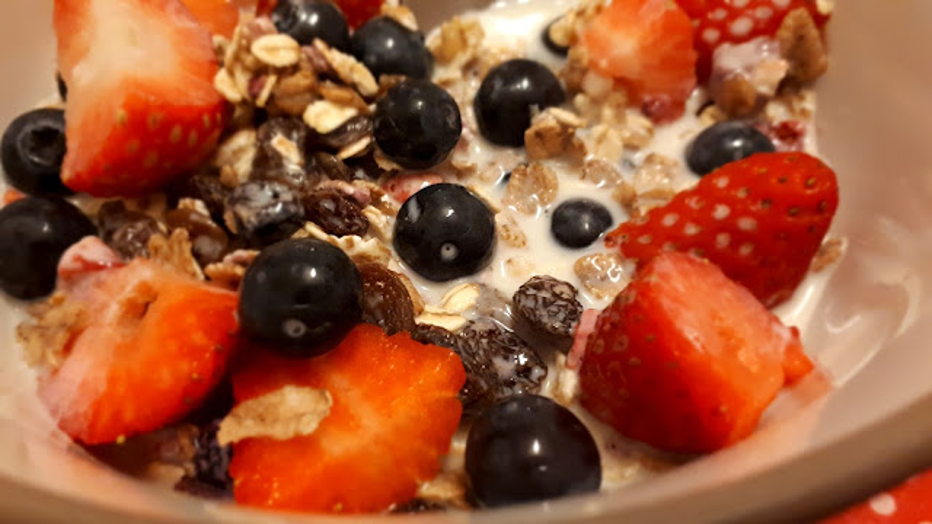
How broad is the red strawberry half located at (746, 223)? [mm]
18 mm
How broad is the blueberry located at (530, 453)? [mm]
14 mm
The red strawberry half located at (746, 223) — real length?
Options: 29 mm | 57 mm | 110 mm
29 mm
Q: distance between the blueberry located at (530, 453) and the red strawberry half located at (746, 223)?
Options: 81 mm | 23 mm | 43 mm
43 mm
